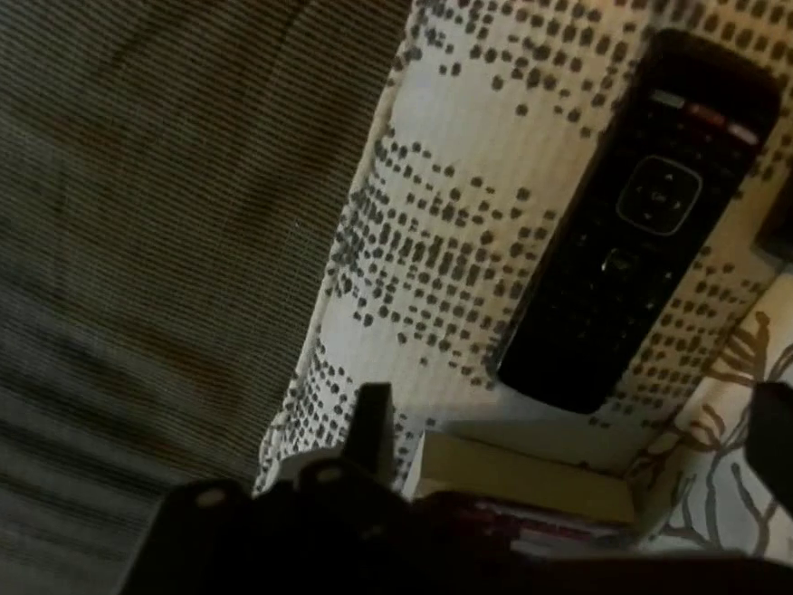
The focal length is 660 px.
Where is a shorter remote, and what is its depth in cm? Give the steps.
Pixel: (692, 125)
Opposite edges: (552, 404), (728, 51)
Size in pixels = √((728 - 552)² + (404 - 51)²) = 394 px
True size ≈ 15.5 cm
Distance = focal length · true size / size in pixels = 660 · 15.5 / 394 = 26.0 cm
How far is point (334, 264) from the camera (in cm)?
34.1
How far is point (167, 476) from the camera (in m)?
0.57
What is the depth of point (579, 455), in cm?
32.6
